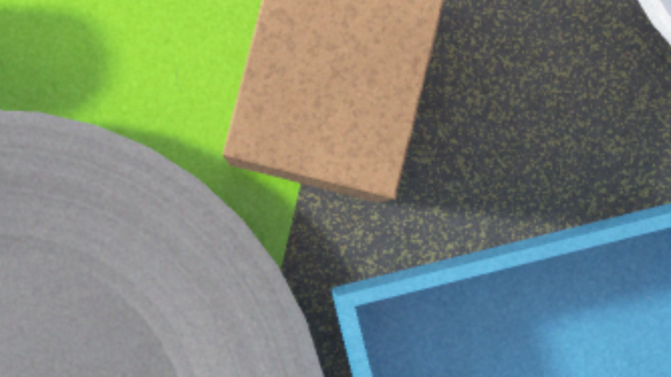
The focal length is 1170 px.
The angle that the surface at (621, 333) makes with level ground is 0 deg.
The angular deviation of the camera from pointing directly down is 3 deg.
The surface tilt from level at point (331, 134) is 0 deg.
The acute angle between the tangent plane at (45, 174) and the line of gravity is 72 deg.
